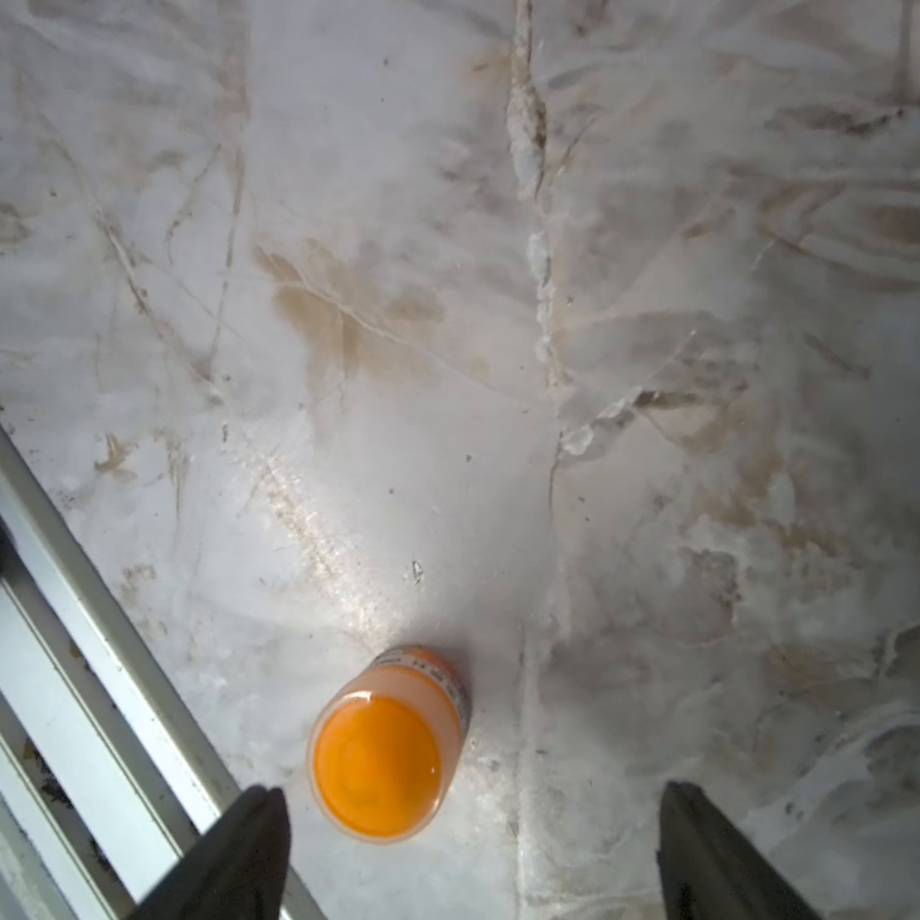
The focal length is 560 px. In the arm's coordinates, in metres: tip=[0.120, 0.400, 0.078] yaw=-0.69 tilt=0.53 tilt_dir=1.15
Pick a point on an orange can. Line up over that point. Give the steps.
Orange can: at (394, 723)
Going straight down, the gripper lands at: (509, 702)
Error right in the image ~ -0.023 m
Error up in the image ~ 0.004 m
Image right, in the arm's axes = (cos(yaw), sin(yaw)) = (cos(-0.69), sin(-0.69)) = (0.771, -0.637)
Image up, in the arm's axes = (-sin(yaw), cos(yaw)) = (0.637, 0.771)
Move = error right * image right + error up * image up = -0.023 * (0.771, -0.637) + 0.004 * (0.637, 0.771) = (-0.015, 0.018) m
Goal = tip + move = (0.120, 0.400) + (-0.015, 0.018) = (0.105, 0.418) m
Length of the move = sqrt((-0.015)**2 + 0.018**2) = 0.023 m
Already lined up (within 0.02 m)? 0.023 >= 0.02, so no
